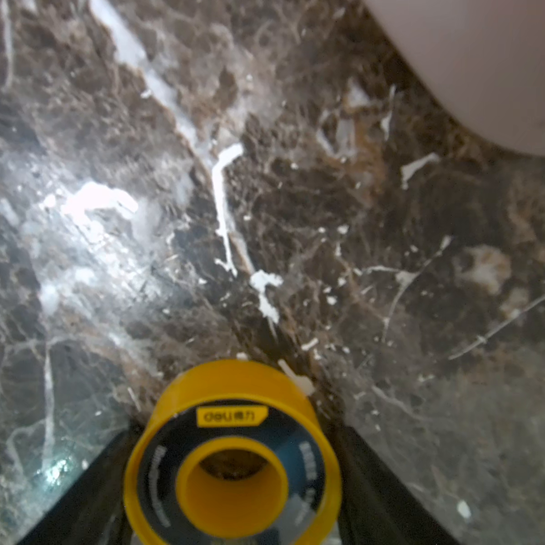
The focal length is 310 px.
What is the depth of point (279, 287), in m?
0.087
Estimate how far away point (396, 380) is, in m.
0.093
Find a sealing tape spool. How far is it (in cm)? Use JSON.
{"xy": [232, 405], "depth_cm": 7.4}
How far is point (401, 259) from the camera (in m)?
0.085
